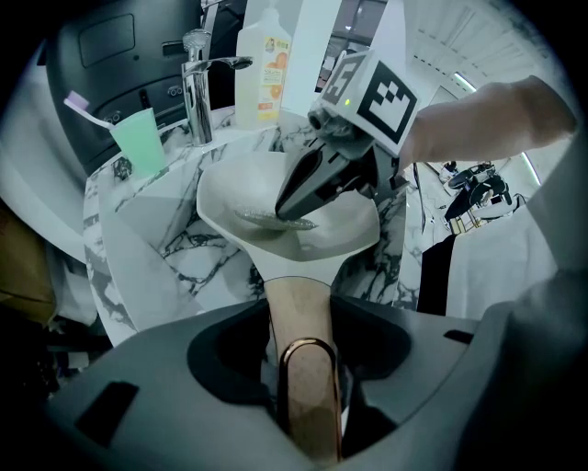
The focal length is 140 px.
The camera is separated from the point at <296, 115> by 27.8 centimeters.
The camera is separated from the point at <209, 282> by 21.7 centimeters.
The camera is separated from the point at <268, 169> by 32.1 centimeters.
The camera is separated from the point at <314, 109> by 12.2 centimeters.
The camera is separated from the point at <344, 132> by 10.6 centimeters.
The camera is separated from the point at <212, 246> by 25.2 centimeters.
